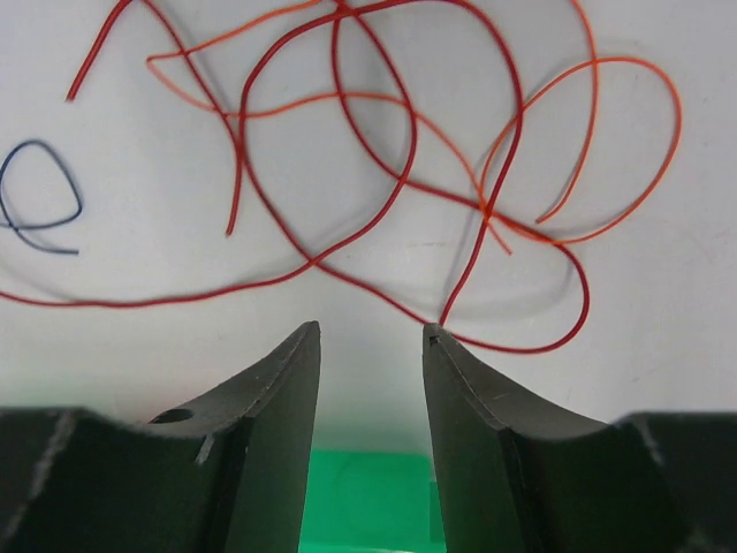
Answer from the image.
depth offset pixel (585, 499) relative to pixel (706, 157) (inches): -7.1
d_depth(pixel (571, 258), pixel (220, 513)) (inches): 7.4
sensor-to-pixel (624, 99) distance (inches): 8.6
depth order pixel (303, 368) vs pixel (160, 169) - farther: pixel (160, 169)
